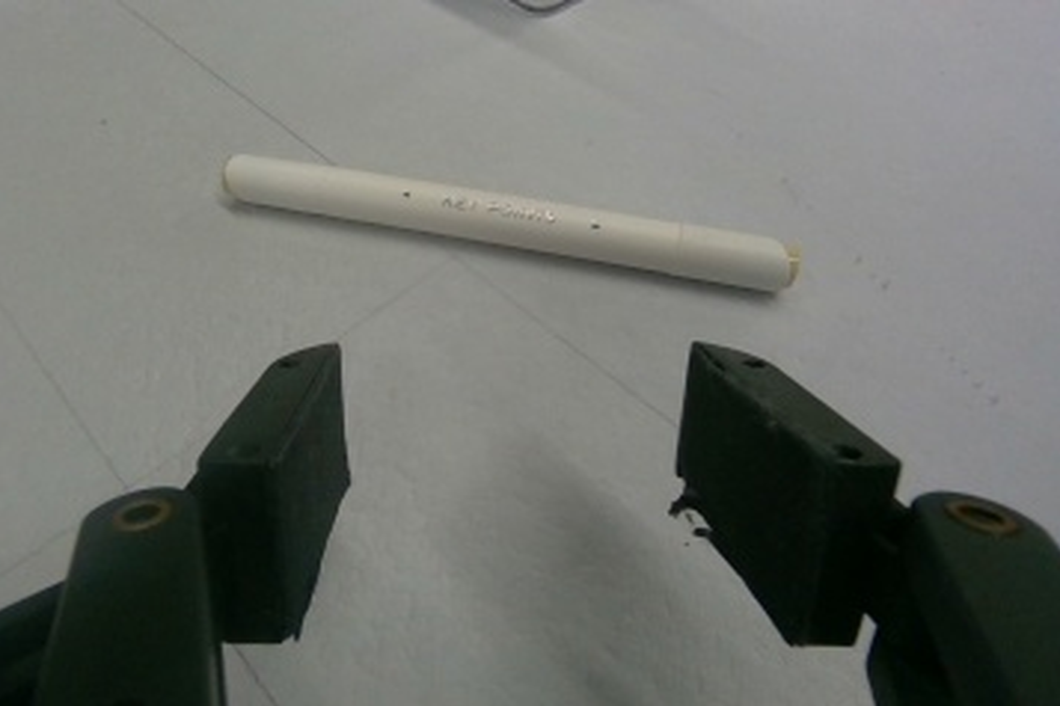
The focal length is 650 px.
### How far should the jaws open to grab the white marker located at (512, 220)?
Roughly 1.2 cm

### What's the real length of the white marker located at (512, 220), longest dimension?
Roughly 14.4 cm

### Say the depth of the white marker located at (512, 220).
Roughly 16.0 cm

